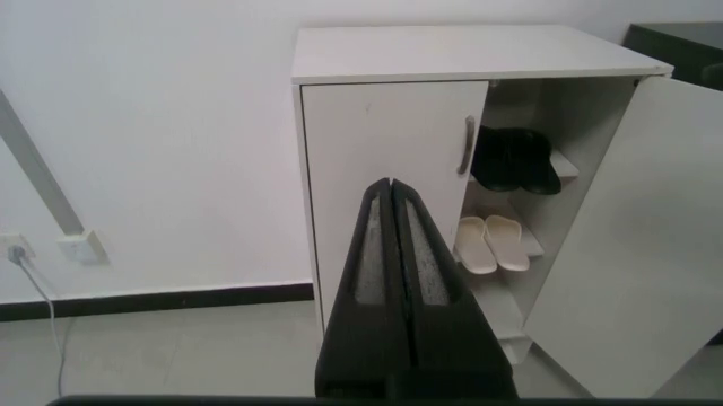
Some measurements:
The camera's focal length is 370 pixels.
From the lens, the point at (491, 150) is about 26.1in away.
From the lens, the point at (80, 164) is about 30.1in away.
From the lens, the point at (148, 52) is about 25.8in away.
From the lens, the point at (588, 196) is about 24.5in away.
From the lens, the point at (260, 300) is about 41.0in away.
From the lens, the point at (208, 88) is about 27.6in away.
